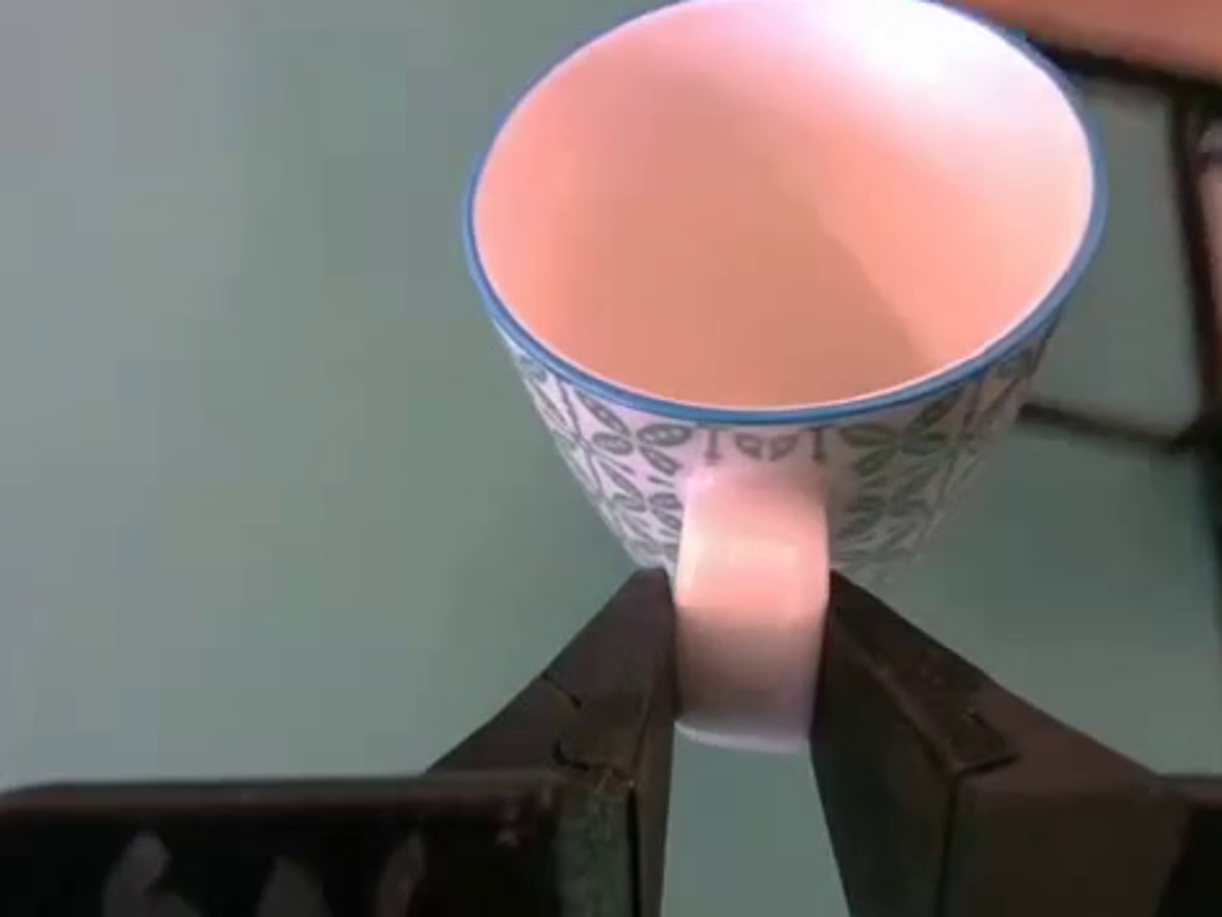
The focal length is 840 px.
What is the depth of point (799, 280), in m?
0.152
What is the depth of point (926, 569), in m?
0.266
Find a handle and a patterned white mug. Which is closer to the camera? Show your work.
Handle: pixel (753, 556), depth: about 9.5 cm
Patterned white mug: pixel (784, 210), depth: about 14.7 cm
Comparison: 9.5 < 14.7
Closer: handle
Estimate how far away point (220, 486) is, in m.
0.259
